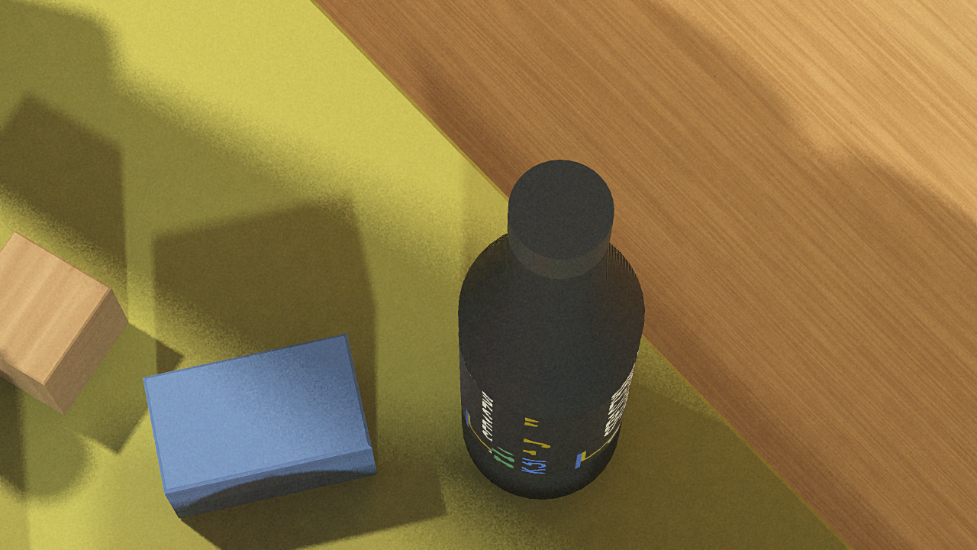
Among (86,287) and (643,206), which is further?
(643,206)

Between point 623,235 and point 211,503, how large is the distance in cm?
52.5

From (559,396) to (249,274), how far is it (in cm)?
20.1

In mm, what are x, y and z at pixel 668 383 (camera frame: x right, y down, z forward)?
(69, 41, 855)

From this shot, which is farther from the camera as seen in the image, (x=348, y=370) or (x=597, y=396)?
(x=348, y=370)

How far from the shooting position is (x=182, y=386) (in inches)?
31.89

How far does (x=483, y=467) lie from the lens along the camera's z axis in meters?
0.833

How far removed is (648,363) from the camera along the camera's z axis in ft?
2.813

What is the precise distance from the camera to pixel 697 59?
1028 mm

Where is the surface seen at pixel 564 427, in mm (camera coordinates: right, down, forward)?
(25, 50, 742)

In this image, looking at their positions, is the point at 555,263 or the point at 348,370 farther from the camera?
the point at 348,370

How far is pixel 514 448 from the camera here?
0.776 meters

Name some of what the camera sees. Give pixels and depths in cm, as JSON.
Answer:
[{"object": "block", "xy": [53, 323], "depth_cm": 81.7}]

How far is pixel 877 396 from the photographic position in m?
1.150

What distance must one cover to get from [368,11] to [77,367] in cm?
61.4

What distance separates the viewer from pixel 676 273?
127.6 centimetres

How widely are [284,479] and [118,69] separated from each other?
0.623ft

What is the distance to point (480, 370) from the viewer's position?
714 mm
